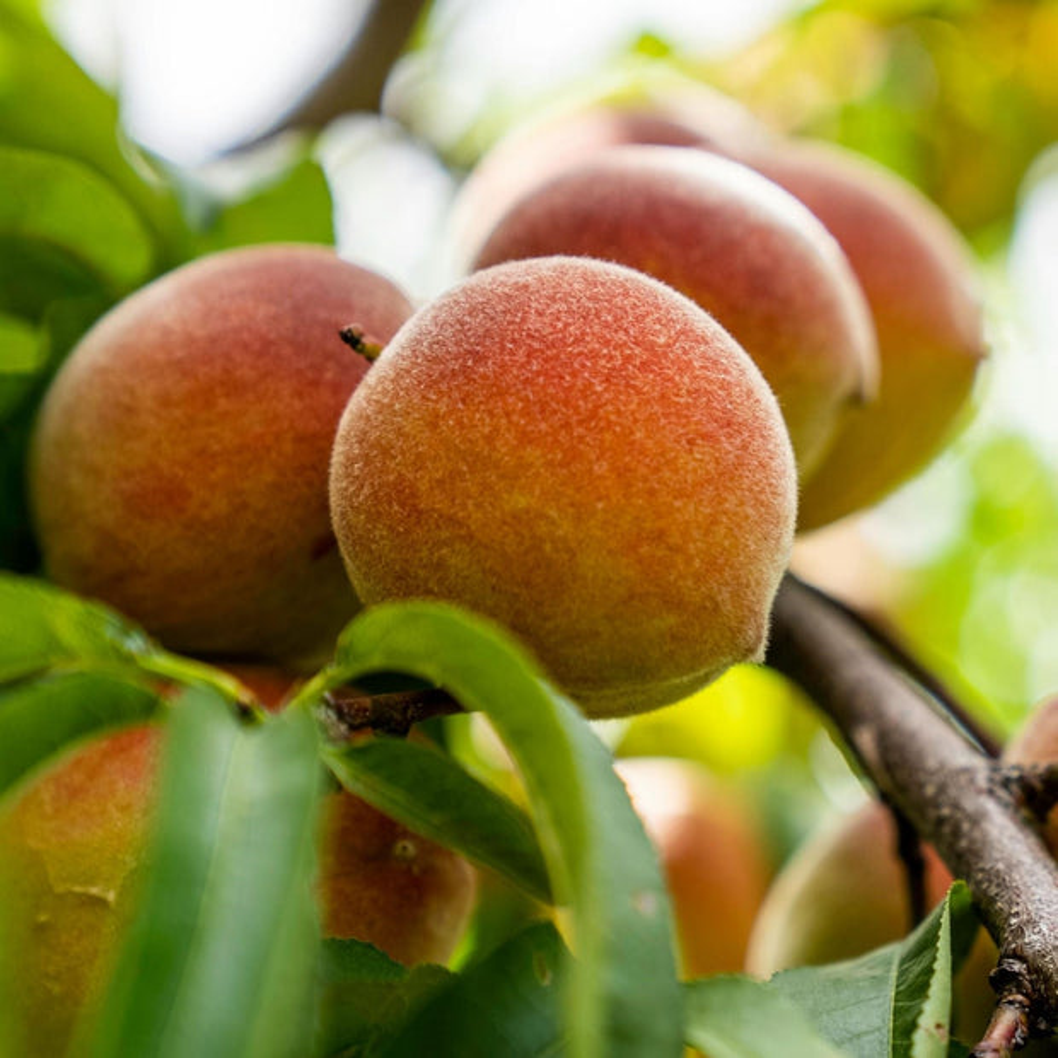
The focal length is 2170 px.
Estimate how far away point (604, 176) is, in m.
0.400
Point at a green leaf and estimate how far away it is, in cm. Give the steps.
Position in the image: (444, 806)
Edges: (333, 748), (546, 869)
Apparent span = √((546 − 333)² + (869 − 748)²) = 245 px
Actual span ≈ 3.7 cm
Distance from the camera = focal length × actual span / apparent span = 2170 × 3.7 / 245 = 32.8 cm
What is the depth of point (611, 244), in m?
0.389
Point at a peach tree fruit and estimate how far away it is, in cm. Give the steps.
Position in the image: (574, 476)
Edges: (379, 357), (772, 596)
Apparent span = √((772 − 379)² + (596 − 357)²) = 460 px
Actual span ≈ 6.8 cm
Distance from the camera = focal length × actual span / apparent span = 2170 × 6.8 / 460 = 32.1 cm
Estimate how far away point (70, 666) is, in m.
0.324
